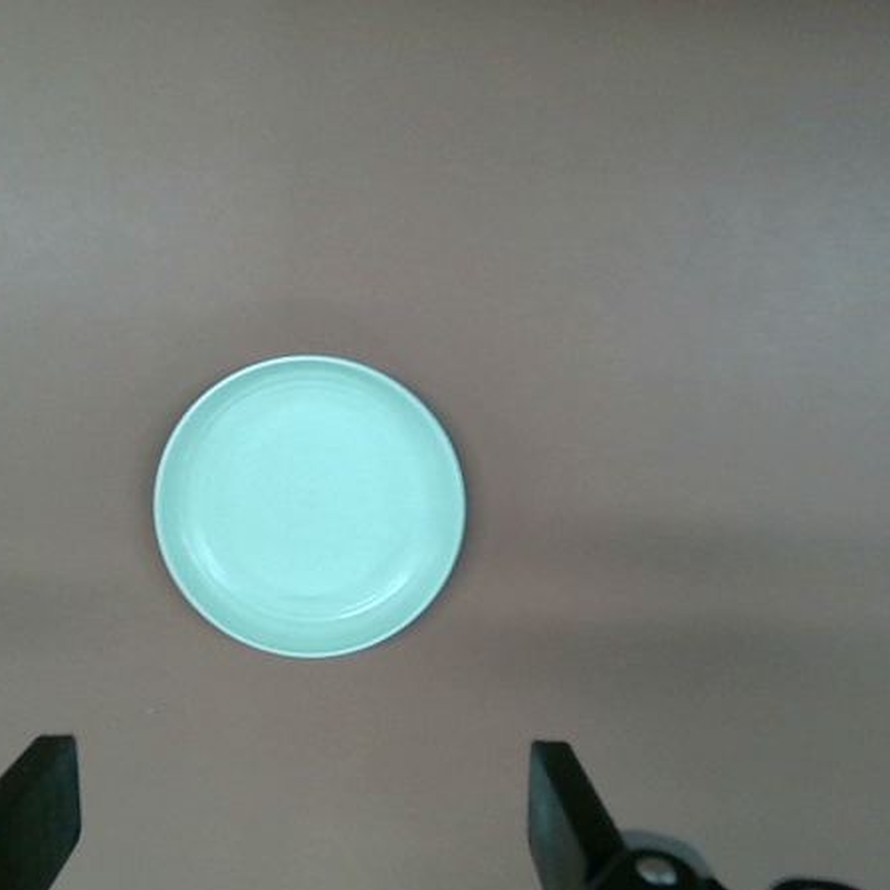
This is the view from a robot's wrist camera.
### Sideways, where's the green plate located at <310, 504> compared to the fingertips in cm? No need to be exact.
Left: 2 cm

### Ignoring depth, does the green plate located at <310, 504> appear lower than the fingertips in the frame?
No

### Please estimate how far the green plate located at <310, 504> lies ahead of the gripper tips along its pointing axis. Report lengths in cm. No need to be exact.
35 cm

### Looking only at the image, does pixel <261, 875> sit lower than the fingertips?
Yes

